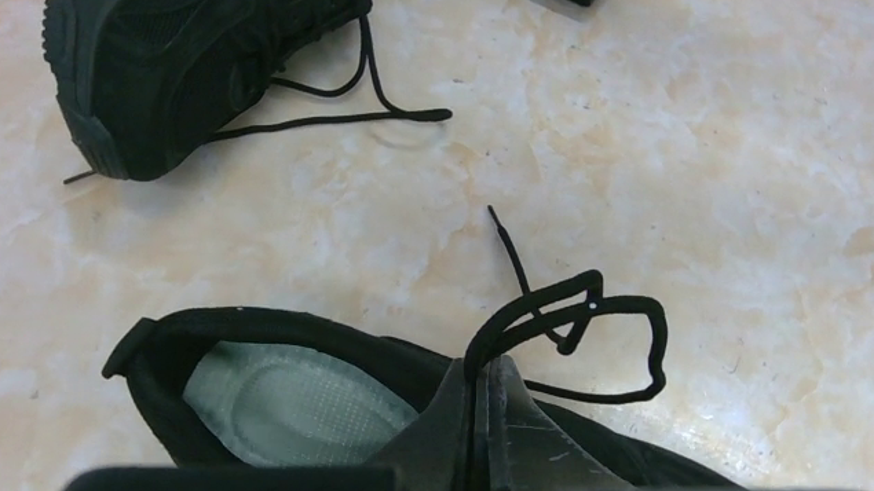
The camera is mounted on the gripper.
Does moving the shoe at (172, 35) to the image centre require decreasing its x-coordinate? No
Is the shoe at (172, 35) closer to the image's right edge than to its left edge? No
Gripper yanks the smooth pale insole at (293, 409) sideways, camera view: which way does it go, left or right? Right
